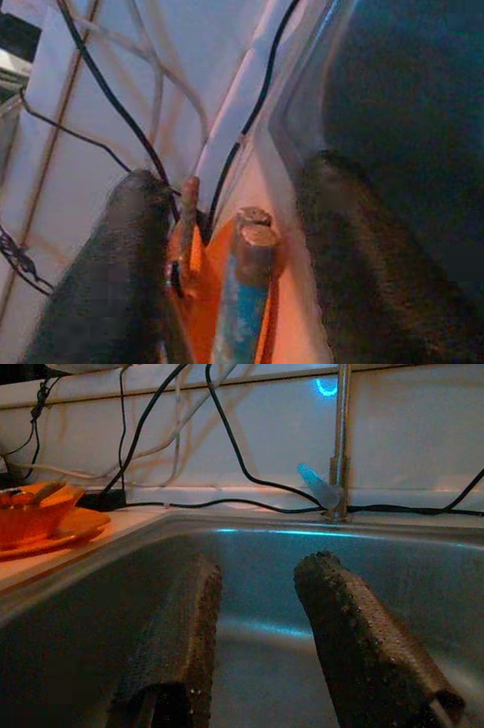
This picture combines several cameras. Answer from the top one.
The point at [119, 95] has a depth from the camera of 18 inches.
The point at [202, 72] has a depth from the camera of 18 inches.
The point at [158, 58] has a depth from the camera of 17 inches.
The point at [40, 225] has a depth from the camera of 20 inches.
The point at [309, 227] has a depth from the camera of 4 inches.
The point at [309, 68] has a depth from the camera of 15 inches.
